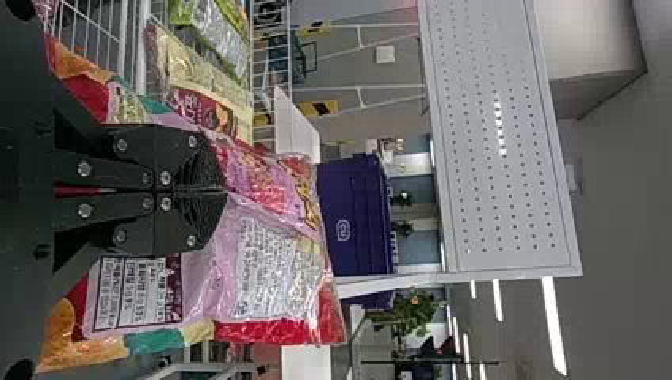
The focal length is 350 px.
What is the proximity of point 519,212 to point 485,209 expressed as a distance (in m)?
0.05

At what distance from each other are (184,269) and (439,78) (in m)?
0.52

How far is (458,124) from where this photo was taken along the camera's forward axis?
1.891ft

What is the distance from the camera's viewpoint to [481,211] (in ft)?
1.80

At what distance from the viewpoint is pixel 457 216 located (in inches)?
21.72

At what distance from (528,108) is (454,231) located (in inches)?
9.37

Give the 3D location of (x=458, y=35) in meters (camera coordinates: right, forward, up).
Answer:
(0.201, 0.586, 0.262)

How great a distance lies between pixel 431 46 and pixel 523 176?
26.7cm

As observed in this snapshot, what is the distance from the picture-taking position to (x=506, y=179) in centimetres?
55.0

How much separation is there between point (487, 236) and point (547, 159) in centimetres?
15.7

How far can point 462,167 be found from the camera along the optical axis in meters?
0.56

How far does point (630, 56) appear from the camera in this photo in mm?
2034

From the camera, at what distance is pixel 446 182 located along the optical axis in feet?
1.84

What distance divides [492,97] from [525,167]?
0.13 metres

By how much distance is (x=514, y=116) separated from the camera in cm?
56.3

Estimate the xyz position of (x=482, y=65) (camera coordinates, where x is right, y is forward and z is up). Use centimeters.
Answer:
(23.6, 57.2, 20.6)

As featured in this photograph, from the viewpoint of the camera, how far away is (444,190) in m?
0.56

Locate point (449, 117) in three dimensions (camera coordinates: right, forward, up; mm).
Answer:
(182, 579, 119)
